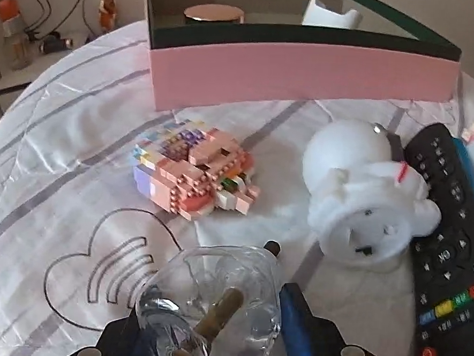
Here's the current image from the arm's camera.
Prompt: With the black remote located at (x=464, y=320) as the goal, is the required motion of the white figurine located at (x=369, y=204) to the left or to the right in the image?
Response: right

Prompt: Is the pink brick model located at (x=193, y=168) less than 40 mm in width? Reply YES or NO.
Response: NO

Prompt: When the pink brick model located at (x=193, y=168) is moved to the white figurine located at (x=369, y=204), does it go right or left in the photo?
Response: right

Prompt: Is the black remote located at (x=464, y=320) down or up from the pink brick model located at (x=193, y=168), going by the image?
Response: down

